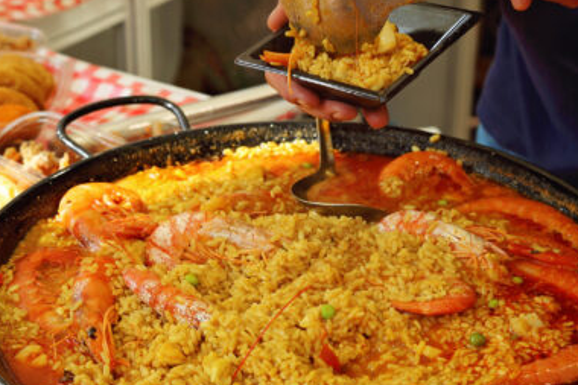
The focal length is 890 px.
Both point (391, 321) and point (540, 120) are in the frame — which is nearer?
point (391, 321)

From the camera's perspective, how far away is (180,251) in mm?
1657

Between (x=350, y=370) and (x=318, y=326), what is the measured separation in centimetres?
8

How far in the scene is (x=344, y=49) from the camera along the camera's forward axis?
172cm

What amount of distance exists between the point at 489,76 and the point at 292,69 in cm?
132

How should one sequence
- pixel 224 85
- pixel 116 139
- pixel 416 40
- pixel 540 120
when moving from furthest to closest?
pixel 224 85 > pixel 540 120 > pixel 116 139 > pixel 416 40

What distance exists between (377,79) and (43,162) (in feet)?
2.87

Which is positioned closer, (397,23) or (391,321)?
(391,321)

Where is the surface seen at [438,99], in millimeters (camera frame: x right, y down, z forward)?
(859, -532, 5106)

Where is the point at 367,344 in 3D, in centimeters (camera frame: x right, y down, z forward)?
(13, 24, 144)

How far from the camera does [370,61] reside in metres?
1.65

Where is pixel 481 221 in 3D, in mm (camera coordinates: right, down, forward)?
(382, 57, 1776)

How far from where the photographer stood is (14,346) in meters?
1.46

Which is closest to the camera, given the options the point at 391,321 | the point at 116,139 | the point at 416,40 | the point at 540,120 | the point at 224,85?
the point at 391,321

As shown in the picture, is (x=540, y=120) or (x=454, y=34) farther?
(x=540, y=120)

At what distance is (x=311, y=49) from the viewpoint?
1.72m

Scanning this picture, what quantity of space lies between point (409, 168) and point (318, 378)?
66cm

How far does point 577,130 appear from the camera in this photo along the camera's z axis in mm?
2406

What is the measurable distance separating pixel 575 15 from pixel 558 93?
0.73 feet

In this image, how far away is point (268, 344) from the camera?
4.55 ft

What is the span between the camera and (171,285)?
1.53 metres

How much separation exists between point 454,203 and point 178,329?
68cm

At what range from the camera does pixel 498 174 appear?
1885 millimetres
